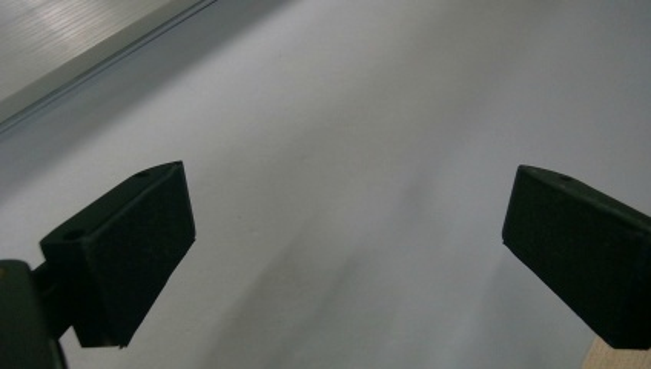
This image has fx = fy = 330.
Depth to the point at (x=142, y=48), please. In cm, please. Somewhere near 21 centimetres.
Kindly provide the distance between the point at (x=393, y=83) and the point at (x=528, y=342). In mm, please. Roughly 134 millimetres.
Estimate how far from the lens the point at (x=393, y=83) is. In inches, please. Roughly 7 inches from the viewpoint.
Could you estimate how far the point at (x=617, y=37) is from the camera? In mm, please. The camera is 196 millimetres from the point at (x=617, y=37).
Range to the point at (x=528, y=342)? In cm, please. Estimated at 12 centimetres.
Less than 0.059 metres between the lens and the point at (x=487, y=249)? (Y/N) N
